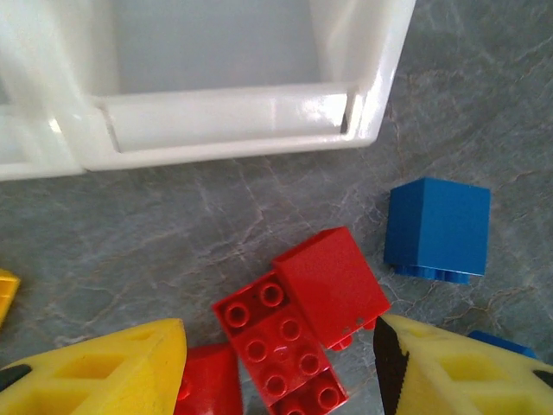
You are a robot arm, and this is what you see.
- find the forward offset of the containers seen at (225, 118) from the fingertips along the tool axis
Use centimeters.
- 6.1 centimeters
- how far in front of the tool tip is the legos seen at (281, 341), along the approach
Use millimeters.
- 33 millimeters
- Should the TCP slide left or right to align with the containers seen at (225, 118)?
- Left
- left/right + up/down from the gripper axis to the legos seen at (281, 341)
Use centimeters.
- Right: 0.2 centimeters, then down: 3.9 centimeters
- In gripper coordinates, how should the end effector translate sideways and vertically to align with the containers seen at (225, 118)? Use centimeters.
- Left: 2.0 centimeters, then up: 4.7 centimeters
